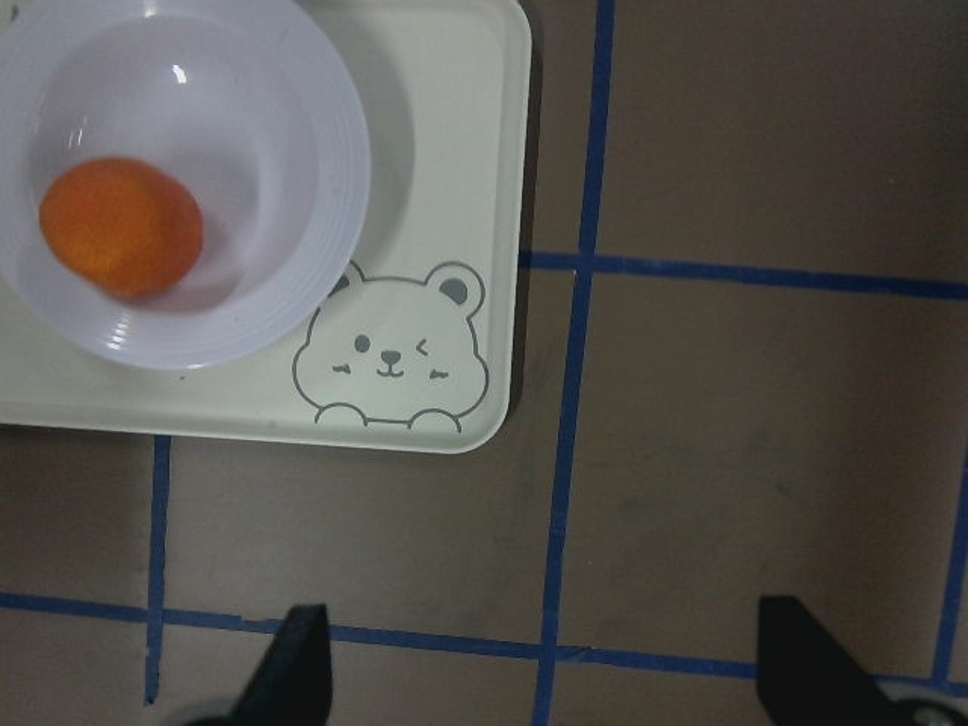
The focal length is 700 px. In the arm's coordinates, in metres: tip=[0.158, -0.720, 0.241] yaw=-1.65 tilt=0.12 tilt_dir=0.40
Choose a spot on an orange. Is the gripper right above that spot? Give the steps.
Orange: at (118, 220)
Spot straight below the gripper: (533, 456)
Gap right in the image ≈ -0.205 m
Gap up in the image ≈ 0.132 m
Image right, in the arm's axes = (cos(yaw), sin(yaw)) = (cos(-1.65), sin(-1.65)) = (-0.079, -0.997)
Image up, in the arm's axes = (-sin(yaw), cos(yaw)) = (0.997, -0.079)
Move = gap right * image right + gap up * image up = -0.205 * (-0.079, -0.997) + 0.132 * (0.997, -0.079) = (0.148, 0.194) m
Target = tip + move = (0.158, -0.720) + (0.148, 0.194) = (0.306, -0.526) m
Length of the move = sqrt(0.148^2 + 0.194^2) = 0.244 m
Lined up (within 0.02 m)? 0.244 >= 0.02, so no
